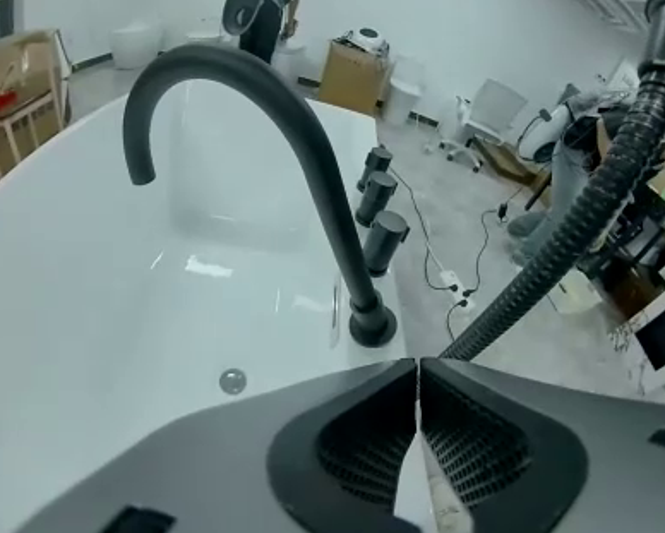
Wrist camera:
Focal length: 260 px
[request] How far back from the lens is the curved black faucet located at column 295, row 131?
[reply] 0.16 m
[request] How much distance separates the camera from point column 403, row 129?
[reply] 2.66 m
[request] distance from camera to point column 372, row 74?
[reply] 2.10 m
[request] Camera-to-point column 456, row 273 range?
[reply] 1.29 m
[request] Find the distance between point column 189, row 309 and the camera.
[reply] 0.79 m
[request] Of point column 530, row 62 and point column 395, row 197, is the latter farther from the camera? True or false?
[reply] false
